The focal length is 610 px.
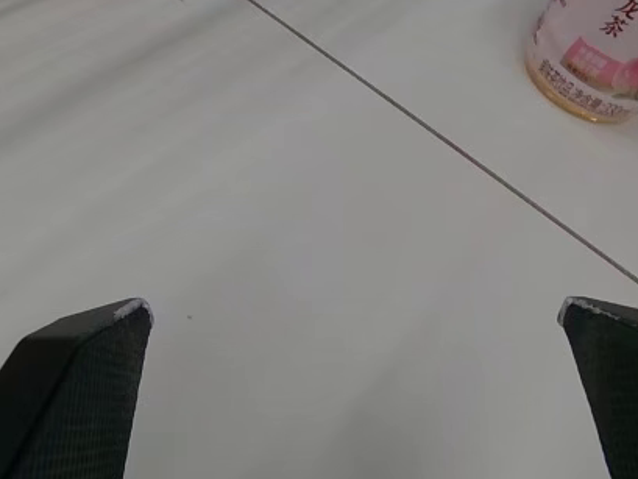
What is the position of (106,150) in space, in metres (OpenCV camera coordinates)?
(-0.069, -0.029, 0.200)

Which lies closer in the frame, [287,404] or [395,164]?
[287,404]

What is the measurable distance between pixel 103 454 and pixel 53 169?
0.135 metres

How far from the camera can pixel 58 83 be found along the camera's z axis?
0.212 metres

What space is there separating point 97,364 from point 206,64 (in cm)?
17.9

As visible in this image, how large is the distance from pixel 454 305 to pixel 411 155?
6.6 centimetres

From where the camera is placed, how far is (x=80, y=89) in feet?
0.698

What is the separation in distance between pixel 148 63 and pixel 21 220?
0.083 meters

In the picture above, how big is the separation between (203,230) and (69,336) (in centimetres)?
11.4

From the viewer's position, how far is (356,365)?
0.169 meters

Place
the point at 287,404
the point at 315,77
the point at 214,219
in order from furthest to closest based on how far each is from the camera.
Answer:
the point at 315,77
the point at 214,219
the point at 287,404

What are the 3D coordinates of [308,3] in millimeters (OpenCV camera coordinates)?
(-5, -104, 271)

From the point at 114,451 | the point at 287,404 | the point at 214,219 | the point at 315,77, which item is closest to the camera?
the point at 114,451

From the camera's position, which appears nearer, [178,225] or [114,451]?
[114,451]

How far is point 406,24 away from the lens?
0.918 ft

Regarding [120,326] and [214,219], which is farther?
[214,219]

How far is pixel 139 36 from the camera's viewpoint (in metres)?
0.236

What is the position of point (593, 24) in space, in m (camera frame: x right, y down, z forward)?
(0.109, -0.085, 0.243)

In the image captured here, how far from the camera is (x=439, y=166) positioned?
0.757ft

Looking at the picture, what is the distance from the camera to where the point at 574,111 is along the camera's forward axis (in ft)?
0.882

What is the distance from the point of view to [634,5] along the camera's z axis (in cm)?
23.0

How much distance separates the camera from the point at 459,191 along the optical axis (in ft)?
0.739

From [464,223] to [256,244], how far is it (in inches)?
2.98
